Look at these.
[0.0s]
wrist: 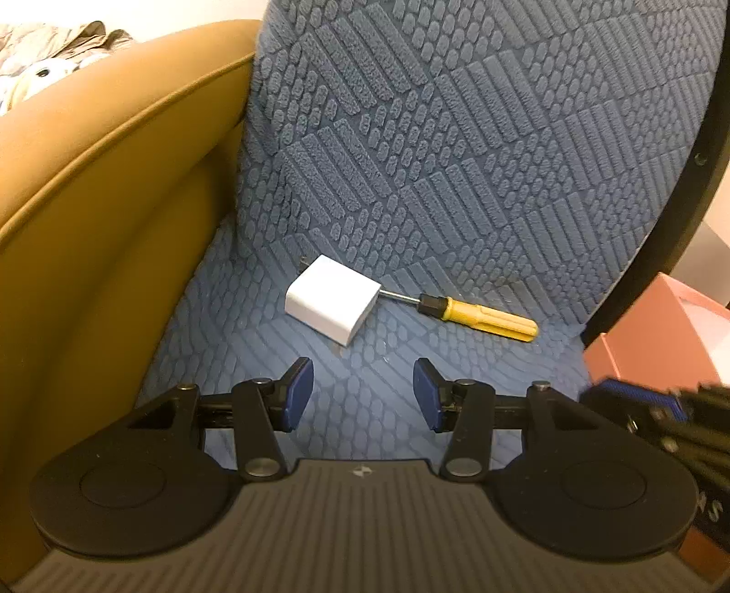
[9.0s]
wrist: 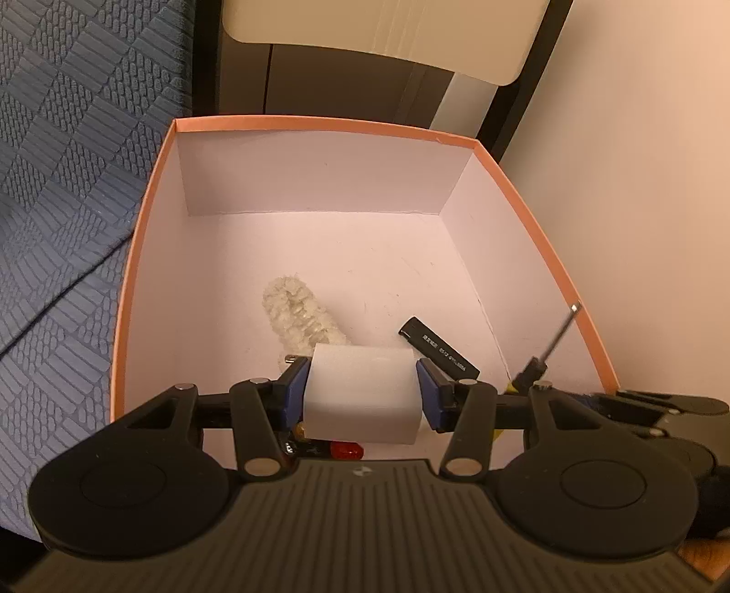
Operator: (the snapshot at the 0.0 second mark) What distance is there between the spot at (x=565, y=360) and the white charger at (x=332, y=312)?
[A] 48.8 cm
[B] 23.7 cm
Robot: [B]
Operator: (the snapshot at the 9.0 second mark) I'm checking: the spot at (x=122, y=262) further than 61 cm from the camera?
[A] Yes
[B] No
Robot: [B]
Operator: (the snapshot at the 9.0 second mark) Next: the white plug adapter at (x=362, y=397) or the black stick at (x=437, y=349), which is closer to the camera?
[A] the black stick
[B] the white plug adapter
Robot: [B]
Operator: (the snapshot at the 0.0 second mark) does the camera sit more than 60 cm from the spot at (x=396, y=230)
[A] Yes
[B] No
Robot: [B]
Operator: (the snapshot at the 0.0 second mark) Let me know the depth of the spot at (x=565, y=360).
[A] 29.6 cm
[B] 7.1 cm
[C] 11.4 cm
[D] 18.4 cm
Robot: [A]
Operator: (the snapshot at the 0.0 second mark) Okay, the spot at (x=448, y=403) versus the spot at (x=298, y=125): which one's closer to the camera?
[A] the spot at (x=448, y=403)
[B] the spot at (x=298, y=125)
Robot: [A]
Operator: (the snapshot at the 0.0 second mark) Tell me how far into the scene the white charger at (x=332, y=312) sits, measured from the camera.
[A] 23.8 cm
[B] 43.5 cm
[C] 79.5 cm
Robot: [A]
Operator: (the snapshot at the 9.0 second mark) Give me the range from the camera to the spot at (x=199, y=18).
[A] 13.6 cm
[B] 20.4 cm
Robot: [B]
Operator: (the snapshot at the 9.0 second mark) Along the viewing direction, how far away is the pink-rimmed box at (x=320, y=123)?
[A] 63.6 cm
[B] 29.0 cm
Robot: [B]
